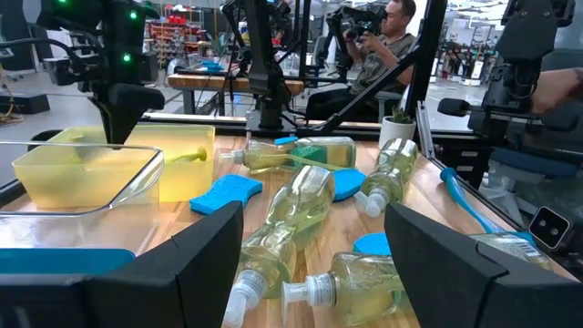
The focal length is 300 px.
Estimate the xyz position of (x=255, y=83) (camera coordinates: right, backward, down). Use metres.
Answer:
(-0.091, -0.708, -0.199)

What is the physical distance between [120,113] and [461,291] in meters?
0.469

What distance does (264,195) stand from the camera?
0.501 meters

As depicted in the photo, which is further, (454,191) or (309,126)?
(309,126)

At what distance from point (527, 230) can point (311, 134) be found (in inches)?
20.53

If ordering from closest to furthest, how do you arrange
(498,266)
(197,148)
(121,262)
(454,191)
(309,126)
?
1. (498,266)
2. (121,262)
3. (454,191)
4. (197,148)
5. (309,126)

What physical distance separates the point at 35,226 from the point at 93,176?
96 millimetres

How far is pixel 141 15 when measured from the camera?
0.403 metres

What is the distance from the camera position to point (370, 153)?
0.742 meters

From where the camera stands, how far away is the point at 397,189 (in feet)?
1.491

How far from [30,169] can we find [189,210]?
23.0 centimetres

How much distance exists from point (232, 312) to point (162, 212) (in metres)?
0.248

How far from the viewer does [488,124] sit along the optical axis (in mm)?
829

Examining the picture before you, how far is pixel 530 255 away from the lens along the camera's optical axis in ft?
0.936

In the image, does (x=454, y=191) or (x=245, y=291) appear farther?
(x=454, y=191)

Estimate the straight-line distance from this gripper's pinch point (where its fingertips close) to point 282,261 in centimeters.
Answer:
20.3

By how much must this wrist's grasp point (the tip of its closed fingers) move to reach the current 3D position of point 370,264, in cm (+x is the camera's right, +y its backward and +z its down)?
(6.5, -17.9, 7.8)

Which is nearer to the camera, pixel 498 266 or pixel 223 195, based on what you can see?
pixel 498 266

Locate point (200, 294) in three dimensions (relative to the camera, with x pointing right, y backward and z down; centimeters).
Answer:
(-2.2, -6.9, 3.0)

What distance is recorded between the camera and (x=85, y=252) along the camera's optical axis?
0.831 feet

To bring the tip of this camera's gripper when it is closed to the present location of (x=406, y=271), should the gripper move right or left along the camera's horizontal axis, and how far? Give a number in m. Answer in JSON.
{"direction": "right", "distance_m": 0.025}

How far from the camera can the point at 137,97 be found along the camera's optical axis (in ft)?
1.268

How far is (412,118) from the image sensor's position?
0.770m

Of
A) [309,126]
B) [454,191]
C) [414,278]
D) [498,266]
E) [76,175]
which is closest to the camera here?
[498,266]

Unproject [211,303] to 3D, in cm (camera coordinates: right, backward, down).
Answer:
(-2.1, -7.6, 3.5)

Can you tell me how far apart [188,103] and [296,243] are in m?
1.578

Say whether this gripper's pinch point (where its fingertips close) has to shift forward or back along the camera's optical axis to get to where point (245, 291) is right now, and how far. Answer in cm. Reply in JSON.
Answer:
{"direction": "forward", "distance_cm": 14.6}
